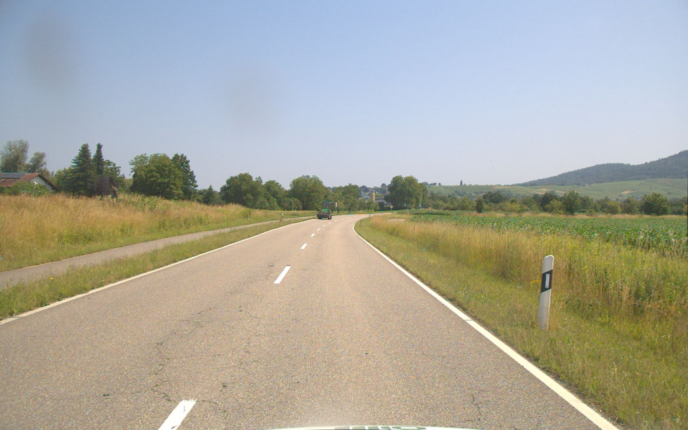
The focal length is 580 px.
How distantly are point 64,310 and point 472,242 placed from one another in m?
12.0

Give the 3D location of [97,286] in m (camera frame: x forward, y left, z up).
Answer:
(11.02, 4.80, -1.37)

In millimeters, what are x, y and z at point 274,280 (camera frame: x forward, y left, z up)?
(12914, 1676, -1459)

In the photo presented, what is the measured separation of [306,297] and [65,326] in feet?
13.6

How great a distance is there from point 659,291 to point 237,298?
22.4ft

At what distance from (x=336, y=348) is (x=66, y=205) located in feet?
86.9

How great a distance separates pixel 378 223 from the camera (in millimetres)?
51746

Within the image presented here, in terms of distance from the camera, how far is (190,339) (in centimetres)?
685

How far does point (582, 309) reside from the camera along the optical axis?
946 centimetres

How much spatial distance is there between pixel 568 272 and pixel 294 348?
716 centimetres

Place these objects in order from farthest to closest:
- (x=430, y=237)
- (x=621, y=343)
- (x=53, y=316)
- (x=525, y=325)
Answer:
(x=430, y=237), (x=53, y=316), (x=525, y=325), (x=621, y=343)

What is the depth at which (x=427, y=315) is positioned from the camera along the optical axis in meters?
8.71

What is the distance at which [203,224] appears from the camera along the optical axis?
46.7m

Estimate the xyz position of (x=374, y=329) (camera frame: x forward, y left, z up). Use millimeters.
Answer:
(7670, -330, -1495)

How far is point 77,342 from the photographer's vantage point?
6659 millimetres

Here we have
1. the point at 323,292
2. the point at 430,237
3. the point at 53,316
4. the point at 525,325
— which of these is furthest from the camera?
the point at 430,237

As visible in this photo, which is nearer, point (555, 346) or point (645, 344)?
point (555, 346)

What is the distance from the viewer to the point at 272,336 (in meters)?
7.13

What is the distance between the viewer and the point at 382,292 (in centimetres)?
1133

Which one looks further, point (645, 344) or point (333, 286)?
point (333, 286)

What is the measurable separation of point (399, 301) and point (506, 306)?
1.95 metres

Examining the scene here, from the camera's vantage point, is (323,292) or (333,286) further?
(333,286)

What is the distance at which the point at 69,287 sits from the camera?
1007cm
